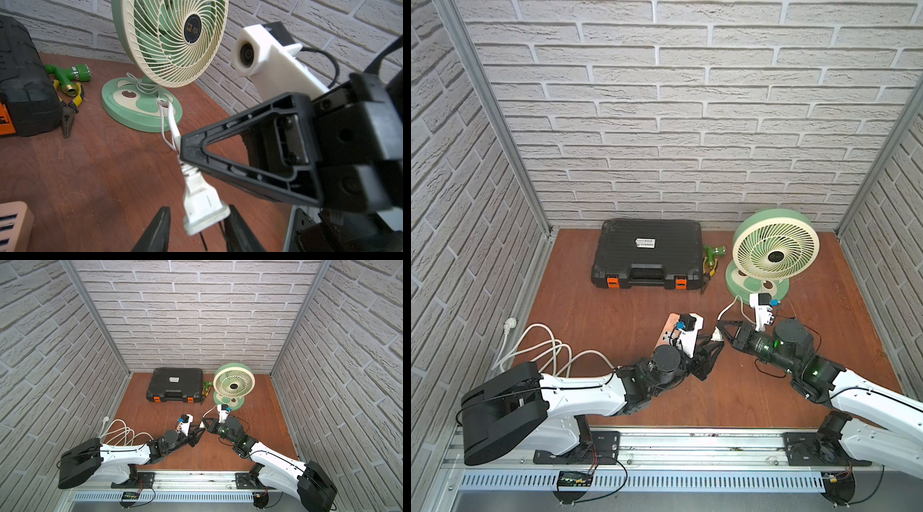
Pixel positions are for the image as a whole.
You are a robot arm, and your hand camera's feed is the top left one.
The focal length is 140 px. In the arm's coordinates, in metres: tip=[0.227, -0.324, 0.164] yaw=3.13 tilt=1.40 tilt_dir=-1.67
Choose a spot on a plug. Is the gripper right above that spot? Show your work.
Plug: pixel (202, 196)
Where the gripper would land: (199, 207)
Offset right in the image ≈ -0.005 m (measured in the arm's xy plane; from this camera angle, the point appears right of the landing spot)
Offset up in the image ≈ -0.001 m
Image right, in the arm's axes = (cos(yaw), sin(yaw)) = (cos(3.13), sin(3.13)) = (-1.000, 0.012)
Image up, in the arm's axes = (-sin(yaw), cos(yaw)) = (-0.012, -1.000)
Move = offset right * image right + offset up * image up = -0.005 * (-1.000, 0.012) + (-0.001) * (-0.012, -1.000) = (0.005, 0.001) m
Target = tip + move = (0.227, -0.324) + (0.005, 0.001) = (0.232, -0.323) m
Distance to move = sqrt(0.005^2 + 0.001^2) = 0.005 m
Lined up (within 0.02 m)? 0.005 < 0.02, so yes
